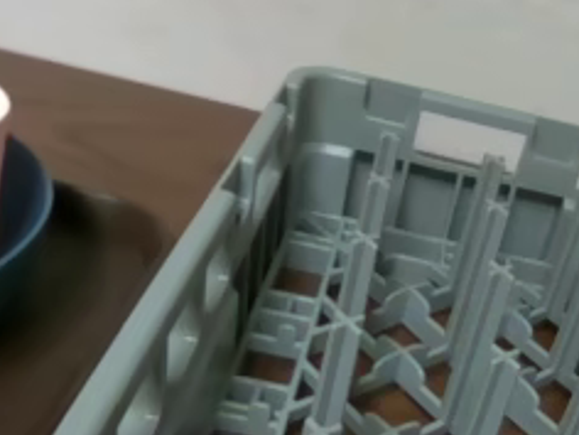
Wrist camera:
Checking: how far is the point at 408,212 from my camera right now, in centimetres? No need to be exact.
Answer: Approx. 44 cm.
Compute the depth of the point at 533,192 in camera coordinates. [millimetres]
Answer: Approx. 440 mm.
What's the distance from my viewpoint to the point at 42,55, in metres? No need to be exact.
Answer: Approx. 0.67 m.
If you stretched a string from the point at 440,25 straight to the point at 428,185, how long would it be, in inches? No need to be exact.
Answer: Approx. 8 in.
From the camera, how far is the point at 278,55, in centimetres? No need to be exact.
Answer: Approx. 62 cm.
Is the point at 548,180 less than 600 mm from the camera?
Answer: Yes.
